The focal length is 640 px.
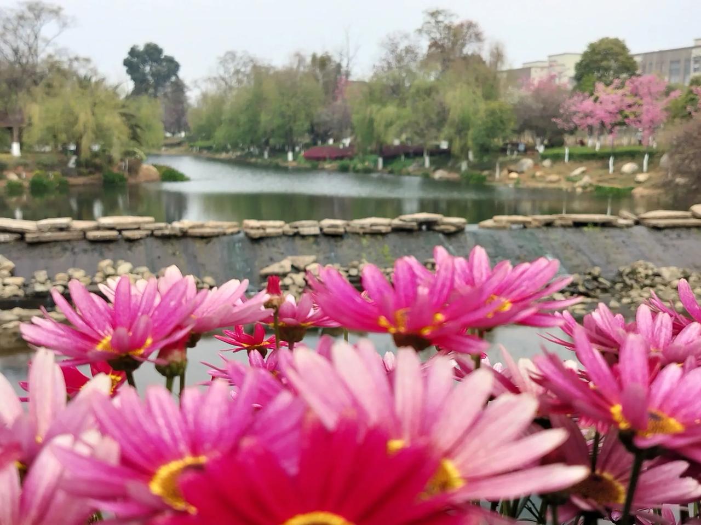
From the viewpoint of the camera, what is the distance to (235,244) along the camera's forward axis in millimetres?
6738

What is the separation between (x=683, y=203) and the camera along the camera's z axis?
10539mm

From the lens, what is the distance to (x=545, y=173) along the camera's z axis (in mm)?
16625

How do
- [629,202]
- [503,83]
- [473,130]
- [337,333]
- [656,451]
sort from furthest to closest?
1. [503,83]
2. [473,130]
3. [629,202]
4. [337,333]
5. [656,451]

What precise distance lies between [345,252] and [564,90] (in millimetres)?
15756

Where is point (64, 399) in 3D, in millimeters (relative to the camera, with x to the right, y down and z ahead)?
(-151, 72, 336)

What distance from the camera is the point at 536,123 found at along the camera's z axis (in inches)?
738

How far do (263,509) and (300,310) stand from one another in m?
0.38

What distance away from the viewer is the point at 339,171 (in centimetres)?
1880

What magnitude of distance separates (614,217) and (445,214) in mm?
3170

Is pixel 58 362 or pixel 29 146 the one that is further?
pixel 29 146

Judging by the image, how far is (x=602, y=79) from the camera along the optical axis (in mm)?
20859

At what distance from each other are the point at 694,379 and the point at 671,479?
6 cm

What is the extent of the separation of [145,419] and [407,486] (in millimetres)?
139

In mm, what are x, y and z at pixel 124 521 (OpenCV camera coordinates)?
(-91, 105, 258)

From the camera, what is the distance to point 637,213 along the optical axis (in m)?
9.83

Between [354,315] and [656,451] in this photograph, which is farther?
[354,315]

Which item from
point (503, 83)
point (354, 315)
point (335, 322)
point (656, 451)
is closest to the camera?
point (656, 451)

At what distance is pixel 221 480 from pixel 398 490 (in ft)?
0.22

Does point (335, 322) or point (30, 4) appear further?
point (30, 4)

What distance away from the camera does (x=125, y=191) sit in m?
13.7

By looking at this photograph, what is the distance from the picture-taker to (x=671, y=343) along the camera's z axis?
509 millimetres

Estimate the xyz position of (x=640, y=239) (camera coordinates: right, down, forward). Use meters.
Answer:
(3.36, -0.26, 7.39)
